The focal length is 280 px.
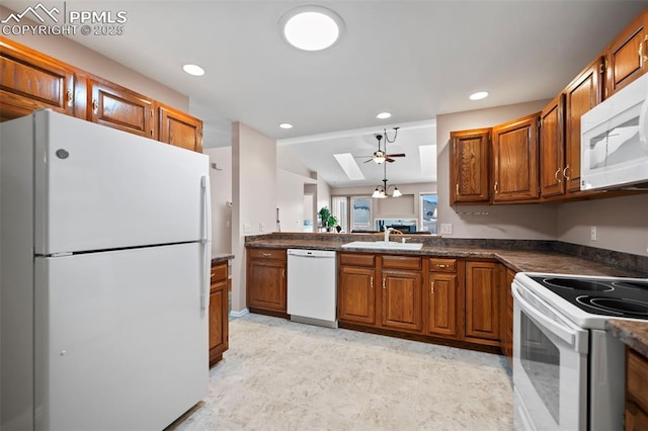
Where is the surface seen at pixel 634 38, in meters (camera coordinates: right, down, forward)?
(1.45, -0.83, 1.30)

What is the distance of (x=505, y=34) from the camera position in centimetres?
178

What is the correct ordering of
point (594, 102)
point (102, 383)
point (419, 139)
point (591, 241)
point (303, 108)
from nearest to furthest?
point (102, 383) → point (594, 102) → point (591, 241) → point (303, 108) → point (419, 139)

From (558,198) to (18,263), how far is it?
324 cm

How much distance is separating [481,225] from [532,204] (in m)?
0.50

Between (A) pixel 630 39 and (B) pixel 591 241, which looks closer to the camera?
(A) pixel 630 39

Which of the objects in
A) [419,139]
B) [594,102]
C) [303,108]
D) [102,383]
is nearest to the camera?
[102,383]

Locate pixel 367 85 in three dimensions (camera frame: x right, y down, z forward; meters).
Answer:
(0.38, -1.16, 2.47)

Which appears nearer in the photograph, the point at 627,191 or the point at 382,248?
the point at 627,191

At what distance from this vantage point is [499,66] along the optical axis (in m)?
2.14

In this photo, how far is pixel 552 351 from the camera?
45.3 inches

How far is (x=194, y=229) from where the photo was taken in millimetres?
1702

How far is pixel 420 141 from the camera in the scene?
19.7 feet

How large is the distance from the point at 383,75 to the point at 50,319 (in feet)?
8.24

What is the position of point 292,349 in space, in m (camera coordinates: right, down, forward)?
(-0.30, 1.26, 2.61)

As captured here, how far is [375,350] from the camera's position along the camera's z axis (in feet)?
8.52

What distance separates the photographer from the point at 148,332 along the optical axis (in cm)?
143

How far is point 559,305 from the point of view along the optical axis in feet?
3.51

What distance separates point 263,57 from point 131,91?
0.96 meters

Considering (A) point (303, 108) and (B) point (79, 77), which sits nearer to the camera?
(B) point (79, 77)

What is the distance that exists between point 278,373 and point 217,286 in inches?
33.5

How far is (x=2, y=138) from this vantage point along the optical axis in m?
1.18

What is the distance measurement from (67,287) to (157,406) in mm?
818
